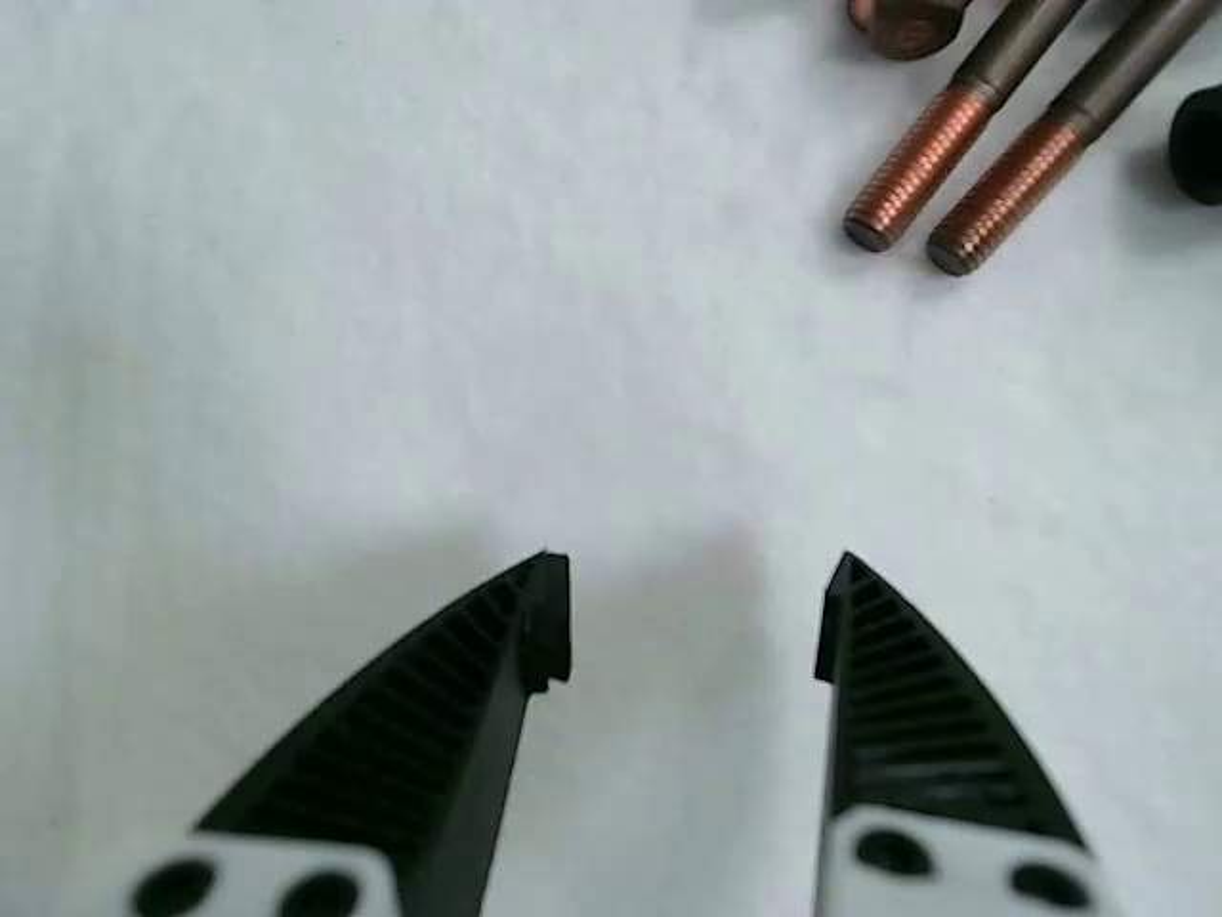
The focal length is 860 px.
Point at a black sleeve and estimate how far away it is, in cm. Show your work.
Location: (1200, 144)
Endpoints: (1194, 92), (1194, 199)
Size in pixels = 199 - 92 = 107 px
Real size ≈ 1.6 cm
Distance from the camera = focal length * real size / size in pixels = 860 * 1.6 / 107 = 12.9 cm
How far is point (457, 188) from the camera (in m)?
0.156
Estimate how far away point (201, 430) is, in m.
0.154
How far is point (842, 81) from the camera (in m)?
0.151
